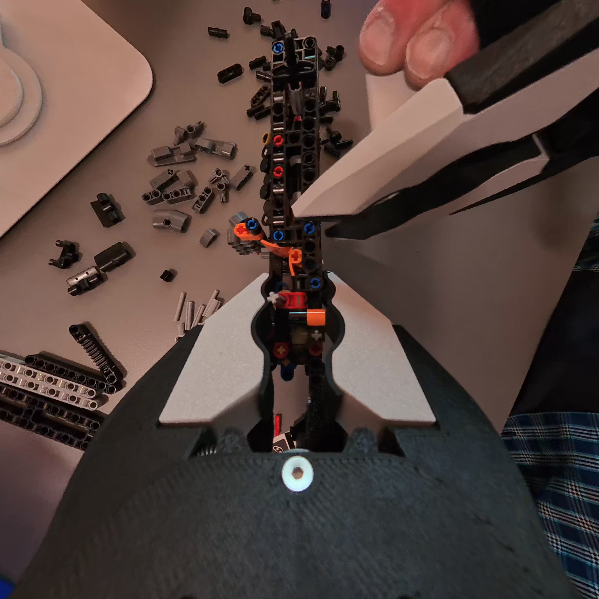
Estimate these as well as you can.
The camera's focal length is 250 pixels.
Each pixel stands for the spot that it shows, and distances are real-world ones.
[INFO] the spot at pixel (253, 89) to the spot at pixel (100, 162) straight line: 14.7 cm.
[INFO] the spot at pixel (197, 393) to the spot at pixel (567, 361) straight line: 29.8 cm.
[INFO] the spot at pixel (472, 245) to the spot at pixel (452, 262) straight line: 2.7 cm.
[INFO] estimated depth of the spot at pixel (100, 162): 21.2 cm.
[INFO] the spot at pixel (472, 245) distance from viewpoint: 23.7 cm.
[INFO] depth at the spot at pixel (452, 262): 23.4 cm.
